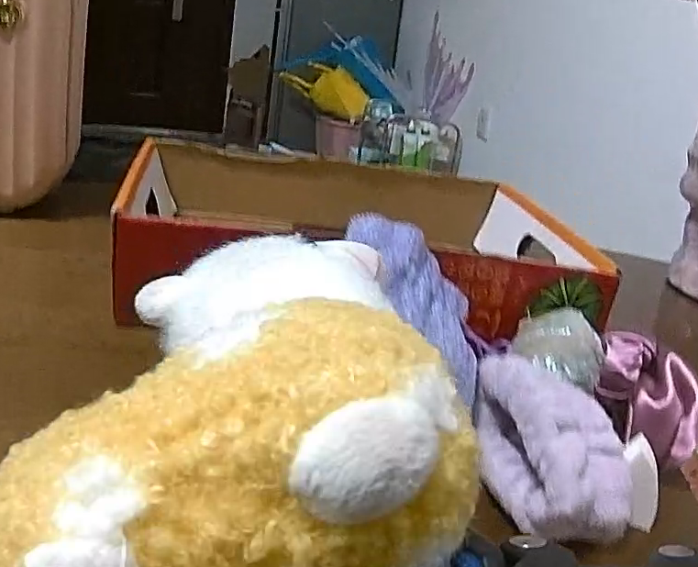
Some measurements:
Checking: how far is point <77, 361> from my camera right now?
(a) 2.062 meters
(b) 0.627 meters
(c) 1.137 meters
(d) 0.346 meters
d
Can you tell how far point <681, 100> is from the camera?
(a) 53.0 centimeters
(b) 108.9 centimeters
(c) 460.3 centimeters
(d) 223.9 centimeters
b
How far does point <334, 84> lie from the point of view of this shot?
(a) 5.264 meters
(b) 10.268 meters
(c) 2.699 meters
c
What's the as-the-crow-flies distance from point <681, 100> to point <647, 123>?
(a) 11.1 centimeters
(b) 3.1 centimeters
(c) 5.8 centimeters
a
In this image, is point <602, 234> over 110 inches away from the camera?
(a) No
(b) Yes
a
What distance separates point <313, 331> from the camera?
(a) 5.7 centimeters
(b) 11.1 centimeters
b
